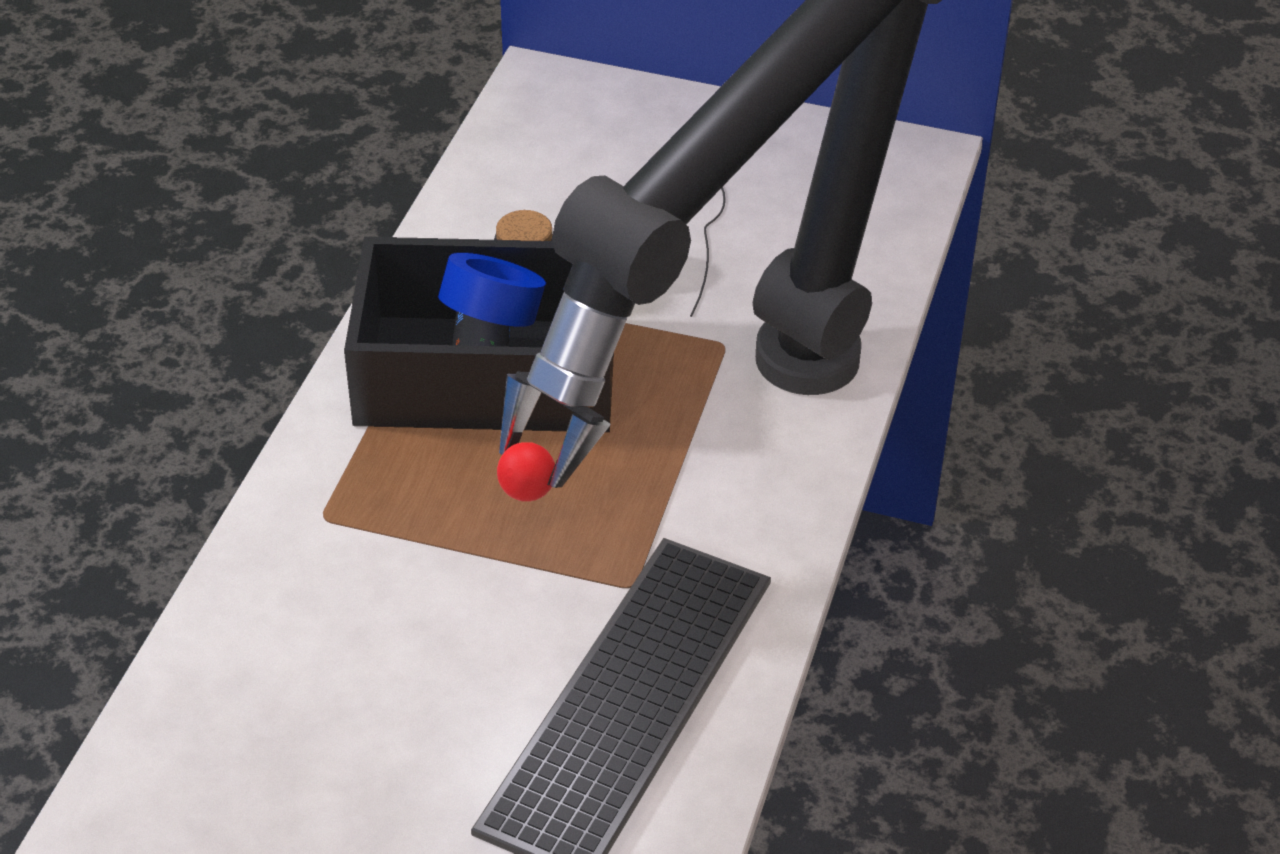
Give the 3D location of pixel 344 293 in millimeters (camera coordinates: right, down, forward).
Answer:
(-521, -235, 3923)

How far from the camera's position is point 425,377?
2.53 metres

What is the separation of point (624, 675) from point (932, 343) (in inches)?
44.38

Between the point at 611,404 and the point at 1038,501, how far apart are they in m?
1.18

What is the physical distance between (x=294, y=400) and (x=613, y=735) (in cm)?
63.1

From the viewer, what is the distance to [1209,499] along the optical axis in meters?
3.59

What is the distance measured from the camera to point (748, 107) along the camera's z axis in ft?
7.45

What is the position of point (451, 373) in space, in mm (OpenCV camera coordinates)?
(-214, -61, 2529)

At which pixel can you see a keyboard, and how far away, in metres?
(623, 706), 2.286 metres

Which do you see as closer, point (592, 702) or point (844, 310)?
point (592, 702)

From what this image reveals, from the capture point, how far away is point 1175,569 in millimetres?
3480

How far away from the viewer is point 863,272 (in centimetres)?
280.1

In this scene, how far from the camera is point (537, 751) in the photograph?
2245mm

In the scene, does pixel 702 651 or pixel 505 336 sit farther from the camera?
pixel 505 336

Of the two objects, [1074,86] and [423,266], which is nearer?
[423,266]

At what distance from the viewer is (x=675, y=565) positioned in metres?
2.42

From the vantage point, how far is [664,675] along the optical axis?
231.8cm

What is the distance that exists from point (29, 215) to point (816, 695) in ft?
5.78
